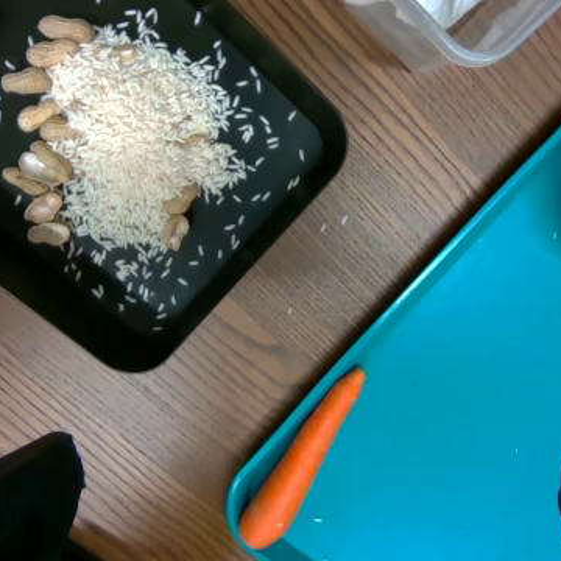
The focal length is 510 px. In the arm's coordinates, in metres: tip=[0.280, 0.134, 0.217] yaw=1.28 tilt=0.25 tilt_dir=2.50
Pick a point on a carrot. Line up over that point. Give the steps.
Carrot: pixel (270, 513)
Spot straight below the gripper: (288, 256)
Offset right in the picture ≈ -0.013 m
Offset up in the picture ≈ -0.160 m
Picture right, in the arm's axes = (cos(yaw), sin(yaw)) = (cos(1.28), sin(1.28)) = (0.287, 0.958)
Picture up, in the arm's axes = (-sin(yaw), cos(yaw)) = (-0.958, 0.287)
Move = offset right × picture right + offset up × picture up = -0.013 × (0.287, 0.958) + (-0.160) × (-0.958, 0.287) = (0.150, -0.058) m
Target = tip + move = (0.280, 0.134) + (0.150, -0.058) = (0.430, 0.076) m
Distance to move = √(0.150² + (-0.058)²) = 0.161 m
Lined up before the move (within 0.02 m)? 0.161 ≥ 0.02, so no
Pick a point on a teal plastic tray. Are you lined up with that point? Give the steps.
Teal plastic tray: pixel (524, 356)
Spot straight below the gripper: (288, 256)
Offset right in the picture ≈ 0.159 m
Offset up in the picture ≈ -0.067 m
Picture right, in the arm's axes = (cos(yaw), sin(yaw)) = (cos(1.28), sin(1.28)) = (0.287, 0.958)
Picture up, in the arm's axes = (-sin(yaw), cos(yaw)) = (-0.958, 0.287)
Move = offset right × picture right + offset up × picture up = 0.159 × (0.287, 0.958) + (-0.067) × (-0.958, 0.287) = (0.110, 0.133) m
Target = tip + move = (0.280, 0.134) + (0.110, 0.133) = (0.390, 0.267) m
Distance to move = √(0.110² + 0.133²) = 0.173 m
Lined up (within 0.02 m)? 0.173 ≥ 0.02, so no
